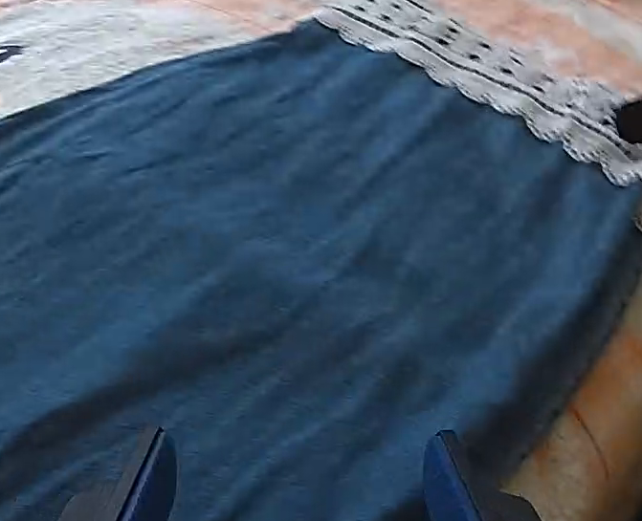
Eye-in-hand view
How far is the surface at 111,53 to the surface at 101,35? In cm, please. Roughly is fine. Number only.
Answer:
3
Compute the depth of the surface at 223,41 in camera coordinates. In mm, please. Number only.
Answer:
326
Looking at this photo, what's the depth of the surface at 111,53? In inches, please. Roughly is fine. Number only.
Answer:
12
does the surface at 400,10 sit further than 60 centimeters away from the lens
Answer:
No
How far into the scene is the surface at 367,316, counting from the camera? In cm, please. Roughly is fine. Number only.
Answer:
17
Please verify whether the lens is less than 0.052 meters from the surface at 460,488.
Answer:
No
